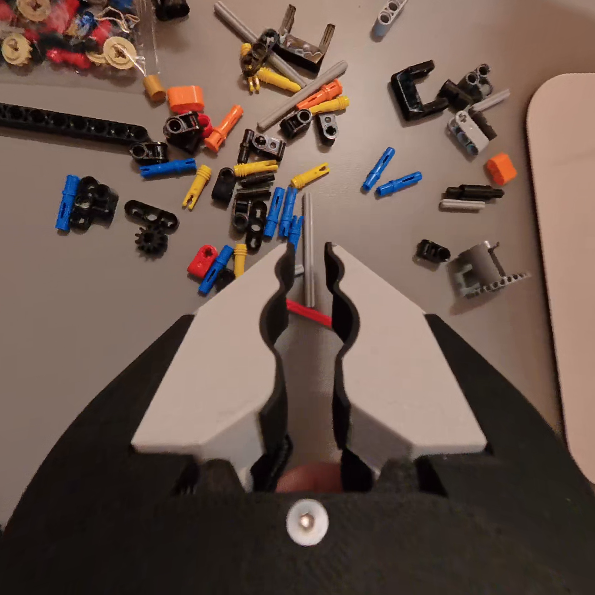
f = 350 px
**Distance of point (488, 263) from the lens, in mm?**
around 160 millimetres

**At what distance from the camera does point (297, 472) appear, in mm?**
around 171 millimetres

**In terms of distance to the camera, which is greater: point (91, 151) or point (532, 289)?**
point (532, 289)

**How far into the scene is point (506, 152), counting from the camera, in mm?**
around 182 millimetres

